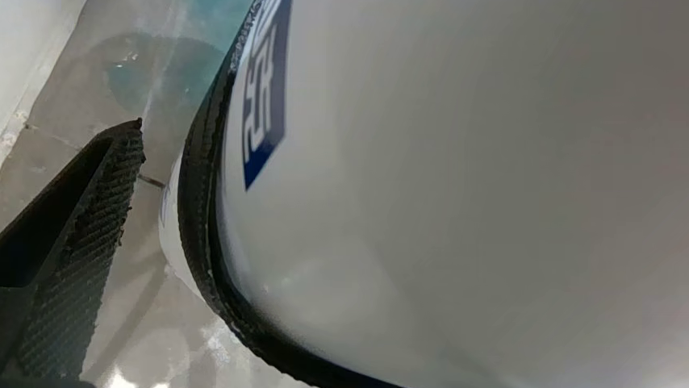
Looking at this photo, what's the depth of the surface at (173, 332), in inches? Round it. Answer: 9 inches
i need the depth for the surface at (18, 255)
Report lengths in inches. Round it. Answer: 3 inches
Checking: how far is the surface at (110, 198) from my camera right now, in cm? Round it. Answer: 10 centimeters
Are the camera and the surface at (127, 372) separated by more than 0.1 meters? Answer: yes
